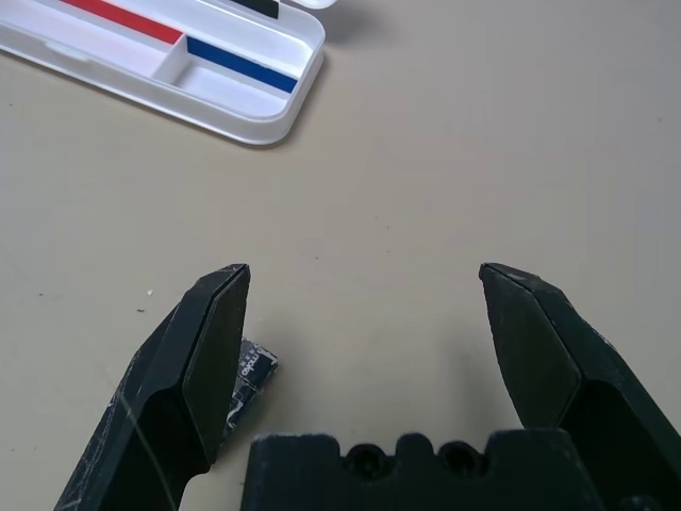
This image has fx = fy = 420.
The camera sees the spot at (162, 167) at a depth of 182 mm.
The spot at (239, 307) sits 114 mm from the camera.
The camera depth at the spot at (526, 46) is 281 mm.
The distance between the lens and the spot at (655, 181) is 251 mm.
The straight-line distance between the spot at (655, 181) and the spot at (584, 372) is 239 mm.
From the viewpoint of this photo, the spot at (287, 55) is 219 mm away.
Relative to the camera, the spot at (363, 40) sits at a depth of 246 mm.
